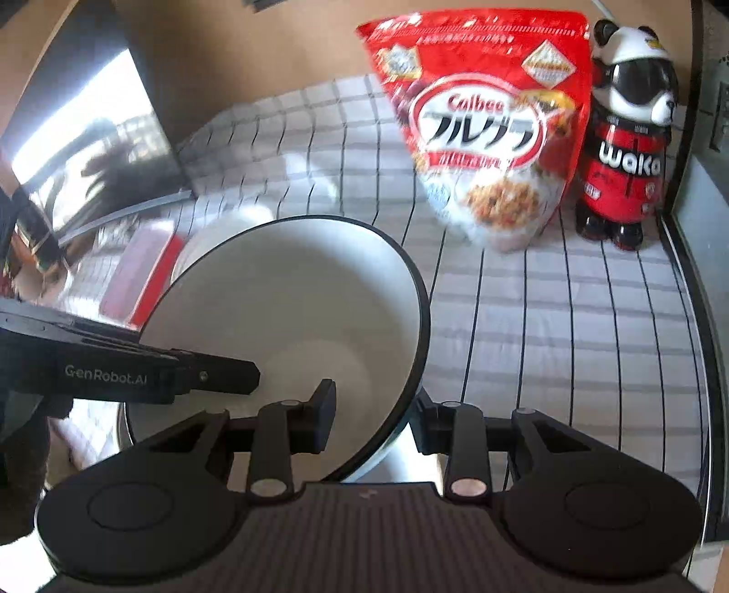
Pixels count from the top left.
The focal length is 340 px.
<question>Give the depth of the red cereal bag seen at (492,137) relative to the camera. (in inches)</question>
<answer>Looks like 10.9 in.</answer>
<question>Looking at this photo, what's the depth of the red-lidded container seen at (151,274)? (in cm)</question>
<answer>It's about 39.7 cm away.</answer>
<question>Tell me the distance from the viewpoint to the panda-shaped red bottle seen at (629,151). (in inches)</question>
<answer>The depth is 8.4 in.</answer>
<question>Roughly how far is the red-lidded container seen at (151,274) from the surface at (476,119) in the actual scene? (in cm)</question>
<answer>It comes to 44.0 cm.</answer>
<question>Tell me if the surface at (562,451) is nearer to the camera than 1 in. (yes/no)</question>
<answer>no</answer>
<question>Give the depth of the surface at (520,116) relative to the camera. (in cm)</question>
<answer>It's roughly 24.8 cm from the lens.</answer>
